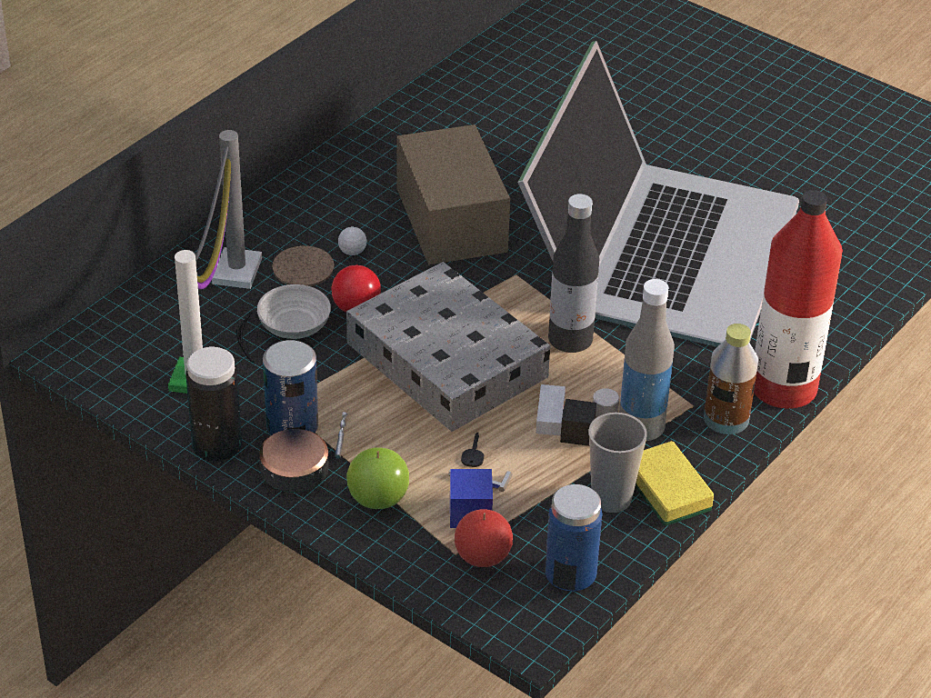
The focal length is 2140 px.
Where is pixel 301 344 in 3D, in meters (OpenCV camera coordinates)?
(-0.204, -0.006, 2.656)

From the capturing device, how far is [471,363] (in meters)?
2.731

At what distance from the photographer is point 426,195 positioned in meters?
2.931

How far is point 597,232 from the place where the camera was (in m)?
2.965

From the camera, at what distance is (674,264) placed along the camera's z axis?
2966 millimetres

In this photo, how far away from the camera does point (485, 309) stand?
2811 millimetres

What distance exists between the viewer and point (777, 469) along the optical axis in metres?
3.617

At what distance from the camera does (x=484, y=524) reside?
251.3cm

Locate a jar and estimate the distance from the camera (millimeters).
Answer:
(573, 537), 2457 millimeters

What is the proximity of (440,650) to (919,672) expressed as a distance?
0.740 meters

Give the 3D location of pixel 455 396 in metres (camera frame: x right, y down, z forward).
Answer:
(-0.012, 0.060, 2.685)

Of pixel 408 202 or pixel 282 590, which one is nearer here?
pixel 408 202

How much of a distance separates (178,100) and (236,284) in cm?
154.5

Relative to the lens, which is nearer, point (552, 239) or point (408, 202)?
point (552, 239)

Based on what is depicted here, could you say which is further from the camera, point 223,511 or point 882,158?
point 223,511

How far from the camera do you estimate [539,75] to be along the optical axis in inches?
130.80

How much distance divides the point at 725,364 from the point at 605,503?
0.233 metres

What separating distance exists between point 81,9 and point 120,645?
71.30 inches
